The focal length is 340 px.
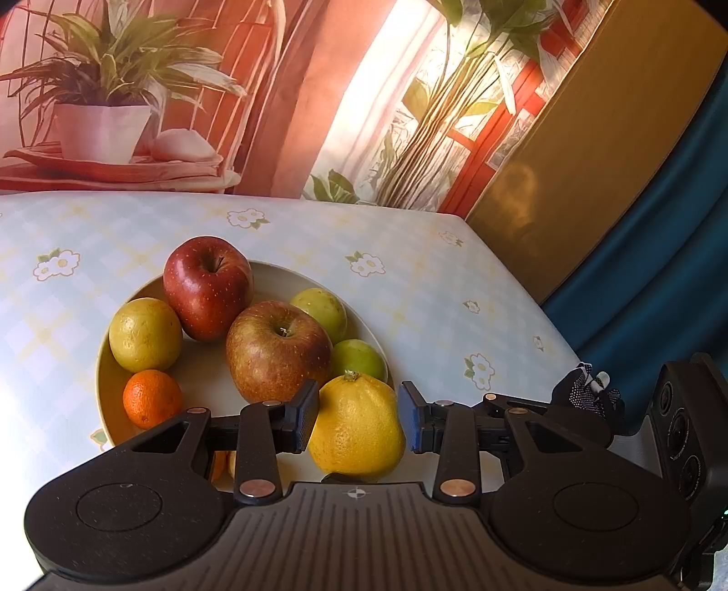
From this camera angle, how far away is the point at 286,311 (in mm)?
194

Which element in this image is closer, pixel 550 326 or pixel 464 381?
pixel 464 381

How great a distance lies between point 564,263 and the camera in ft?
2.384

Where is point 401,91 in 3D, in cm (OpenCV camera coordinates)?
(6.8, -32.6, 43.5)

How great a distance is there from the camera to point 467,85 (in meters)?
0.447

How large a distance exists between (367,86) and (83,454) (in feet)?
1.695

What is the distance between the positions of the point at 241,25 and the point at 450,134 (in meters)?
0.388

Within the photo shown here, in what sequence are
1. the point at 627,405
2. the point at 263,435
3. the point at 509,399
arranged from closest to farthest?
the point at 263,435 < the point at 509,399 < the point at 627,405

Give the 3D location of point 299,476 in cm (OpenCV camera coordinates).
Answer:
(-3.5, 10.2, 18.6)

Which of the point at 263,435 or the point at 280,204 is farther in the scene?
the point at 280,204

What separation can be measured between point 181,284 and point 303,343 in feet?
0.270

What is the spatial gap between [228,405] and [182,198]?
9.46 inches

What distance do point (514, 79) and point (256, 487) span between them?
26.33 inches

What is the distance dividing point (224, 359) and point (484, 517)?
20.0cm

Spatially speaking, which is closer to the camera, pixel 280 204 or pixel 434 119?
pixel 280 204

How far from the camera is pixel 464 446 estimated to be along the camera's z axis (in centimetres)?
7.6

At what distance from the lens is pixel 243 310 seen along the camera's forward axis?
20.4 cm

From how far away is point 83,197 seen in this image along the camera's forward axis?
0.841 ft

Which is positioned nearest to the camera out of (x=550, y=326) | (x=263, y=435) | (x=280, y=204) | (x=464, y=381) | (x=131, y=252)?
(x=263, y=435)

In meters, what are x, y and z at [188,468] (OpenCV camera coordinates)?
(-0.037, 0.035, 0.063)

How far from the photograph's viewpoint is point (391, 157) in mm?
533

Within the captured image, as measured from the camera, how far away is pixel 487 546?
4.3 cm

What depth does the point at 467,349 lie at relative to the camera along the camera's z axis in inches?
13.32
